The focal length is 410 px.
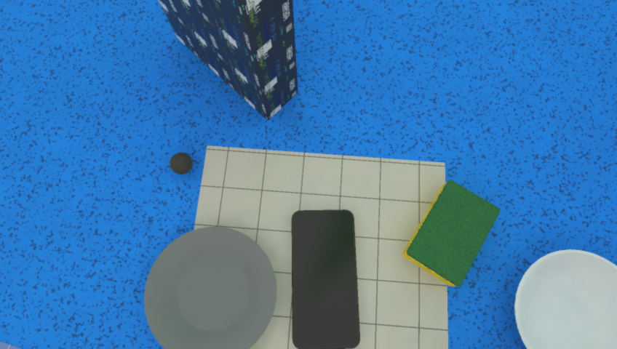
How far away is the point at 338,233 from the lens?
1.618ft

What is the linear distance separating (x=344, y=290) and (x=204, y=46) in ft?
1.109

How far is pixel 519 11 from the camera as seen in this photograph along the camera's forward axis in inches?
23.27

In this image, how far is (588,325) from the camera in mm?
467

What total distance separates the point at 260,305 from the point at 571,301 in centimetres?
36.0

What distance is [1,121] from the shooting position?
21.46 inches

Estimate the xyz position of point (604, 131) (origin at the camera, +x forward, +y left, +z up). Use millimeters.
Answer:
(539, -390, 57)

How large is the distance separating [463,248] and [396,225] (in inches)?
3.19

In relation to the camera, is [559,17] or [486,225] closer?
[486,225]

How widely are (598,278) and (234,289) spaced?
1.370 ft

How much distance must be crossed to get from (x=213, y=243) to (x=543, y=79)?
19.29 inches

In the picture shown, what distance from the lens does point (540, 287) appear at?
1.571 feet

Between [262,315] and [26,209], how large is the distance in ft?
1.069

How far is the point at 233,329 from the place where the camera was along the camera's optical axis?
464 mm

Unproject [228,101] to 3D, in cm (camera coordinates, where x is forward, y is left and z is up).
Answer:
(55.2, 10.8, 9.9)

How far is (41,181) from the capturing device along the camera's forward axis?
1.710 feet

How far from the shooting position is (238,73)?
47.8 cm

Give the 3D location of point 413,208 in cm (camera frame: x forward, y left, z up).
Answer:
(51.0, -13.1, -4.2)

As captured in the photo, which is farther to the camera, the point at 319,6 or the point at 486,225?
the point at 319,6

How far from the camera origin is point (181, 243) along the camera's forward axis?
48.3 centimetres
